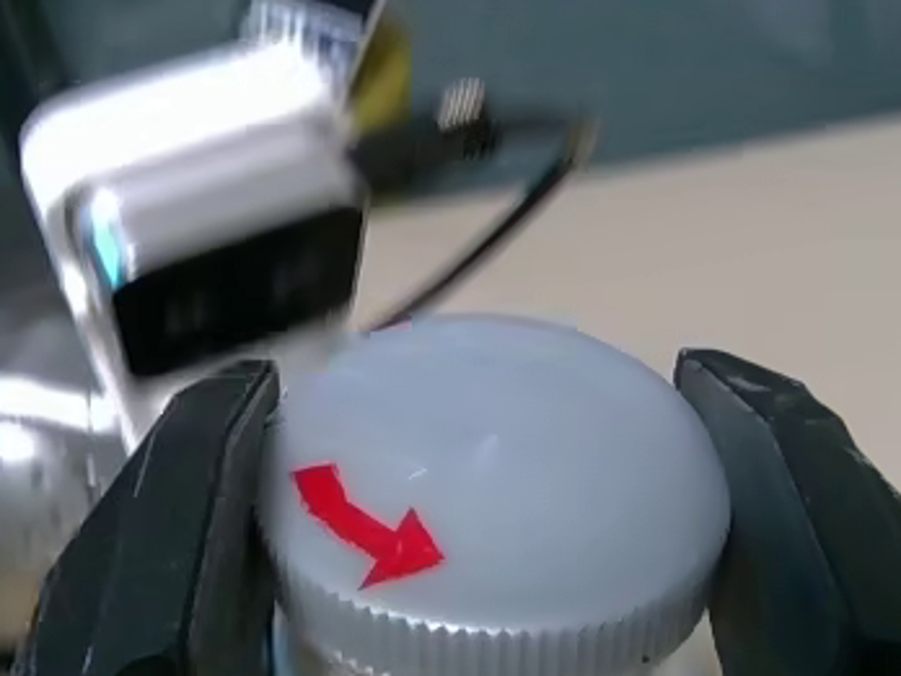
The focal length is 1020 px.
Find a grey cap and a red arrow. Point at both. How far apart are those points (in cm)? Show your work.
Grey cap: at (495, 498), depth ~ 9.9 cm
Red arrow: at (402, 550), depth ~ 9.5 cm
Gap in the image plane ~ 1.0 cm
Depth gap = 9.9 - 9.5 = 0.4 cm
Straight-line distance = sqrt(gap in the image plane**2 + depth gap**2) = sqrt(1.0**2 + 0.4**2) = 1.1 cm
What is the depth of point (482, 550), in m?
0.095
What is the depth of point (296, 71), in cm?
17.0
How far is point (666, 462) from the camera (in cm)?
10.4
